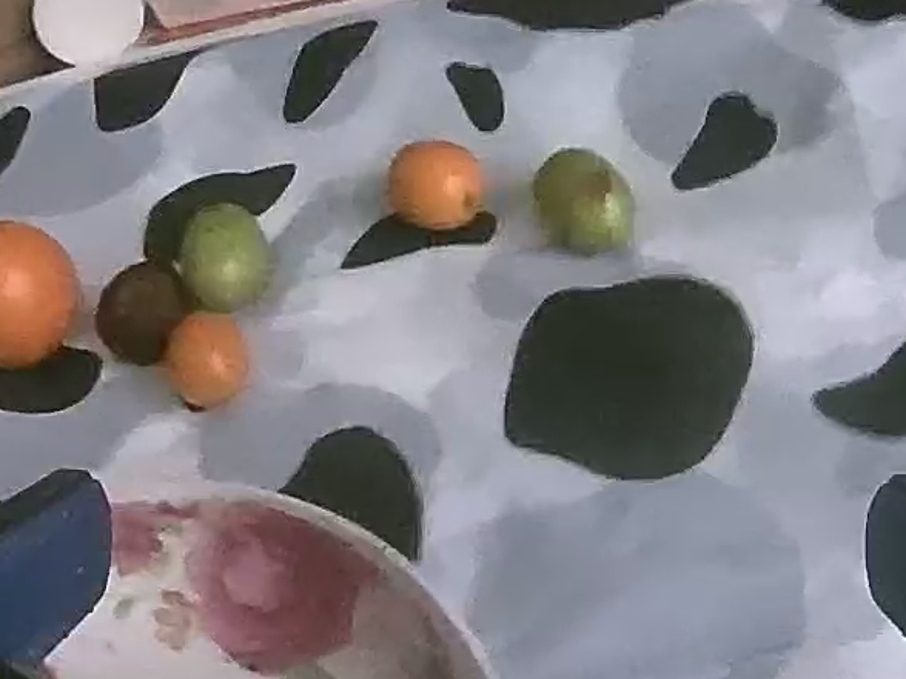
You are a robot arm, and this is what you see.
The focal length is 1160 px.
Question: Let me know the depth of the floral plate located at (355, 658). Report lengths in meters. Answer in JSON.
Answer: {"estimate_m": 0.258}

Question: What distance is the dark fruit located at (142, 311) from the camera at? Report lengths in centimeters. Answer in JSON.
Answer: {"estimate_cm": 36.8}

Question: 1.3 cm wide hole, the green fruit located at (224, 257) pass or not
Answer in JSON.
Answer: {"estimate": false}

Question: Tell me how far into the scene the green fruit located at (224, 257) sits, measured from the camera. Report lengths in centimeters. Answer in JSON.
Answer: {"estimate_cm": 37.3}

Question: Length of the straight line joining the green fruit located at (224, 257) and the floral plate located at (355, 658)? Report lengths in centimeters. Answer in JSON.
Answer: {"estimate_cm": 15.6}

